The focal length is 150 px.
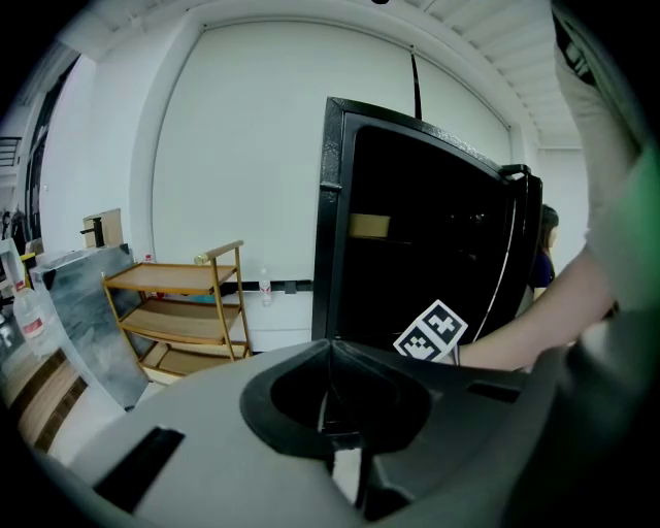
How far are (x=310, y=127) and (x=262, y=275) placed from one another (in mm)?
926

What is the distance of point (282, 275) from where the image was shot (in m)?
0.97

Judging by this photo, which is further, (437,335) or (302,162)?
(302,162)

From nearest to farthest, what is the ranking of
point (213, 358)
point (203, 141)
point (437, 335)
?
point (437, 335)
point (203, 141)
point (213, 358)

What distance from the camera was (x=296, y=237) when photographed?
0.92m

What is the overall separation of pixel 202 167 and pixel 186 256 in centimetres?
54.7

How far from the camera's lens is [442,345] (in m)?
0.17

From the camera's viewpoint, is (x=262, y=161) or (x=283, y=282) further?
(x=283, y=282)

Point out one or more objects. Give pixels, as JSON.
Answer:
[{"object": "fridge", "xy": [413, 237]}]

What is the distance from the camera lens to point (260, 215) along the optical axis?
32.82 inches

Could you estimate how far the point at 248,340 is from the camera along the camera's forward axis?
32.30 inches

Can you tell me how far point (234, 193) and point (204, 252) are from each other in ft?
1.31

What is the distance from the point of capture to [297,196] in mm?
852

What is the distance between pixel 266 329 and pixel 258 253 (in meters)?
0.46

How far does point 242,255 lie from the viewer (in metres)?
0.87

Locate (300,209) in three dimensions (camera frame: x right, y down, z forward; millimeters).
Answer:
(-166, -317, 878)

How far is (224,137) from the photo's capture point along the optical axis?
2.134ft

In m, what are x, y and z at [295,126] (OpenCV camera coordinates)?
(-0.194, -0.799, 0.724)
